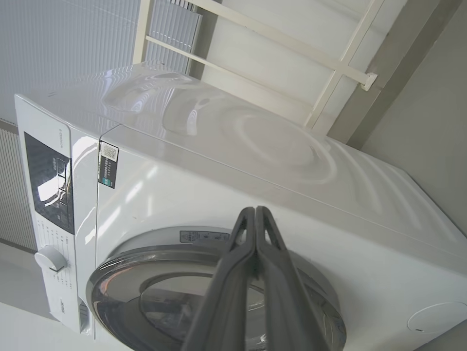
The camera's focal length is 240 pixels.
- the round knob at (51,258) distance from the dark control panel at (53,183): 17.9 cm
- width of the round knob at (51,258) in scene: 5.4 cm
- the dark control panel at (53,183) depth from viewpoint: 34.0 cm
